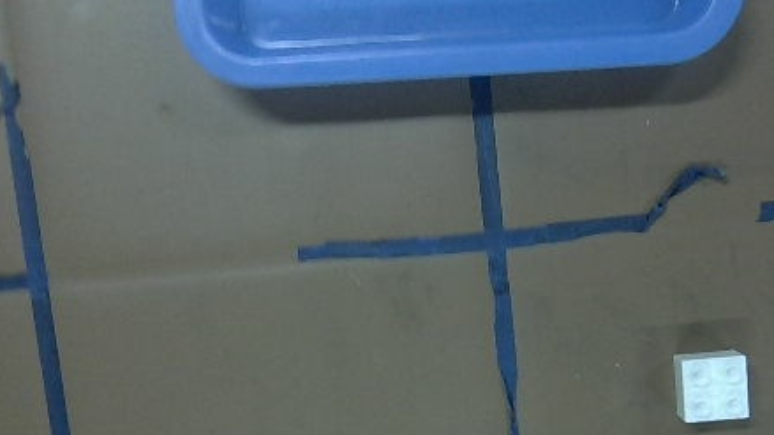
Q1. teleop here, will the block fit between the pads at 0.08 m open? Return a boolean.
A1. True

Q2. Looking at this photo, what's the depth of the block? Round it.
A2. 0.41 m

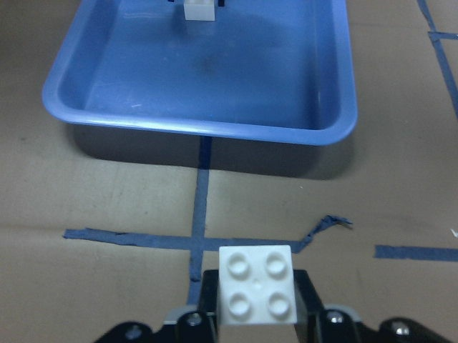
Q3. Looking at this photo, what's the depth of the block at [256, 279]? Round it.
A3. 0.14 m

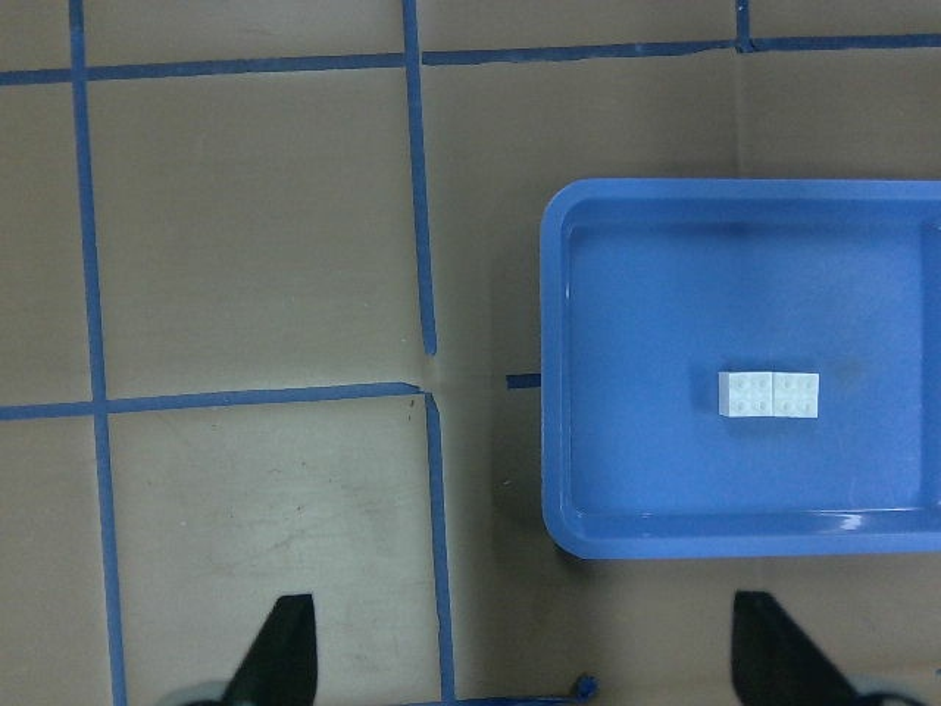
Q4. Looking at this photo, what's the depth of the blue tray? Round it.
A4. 0.51 m

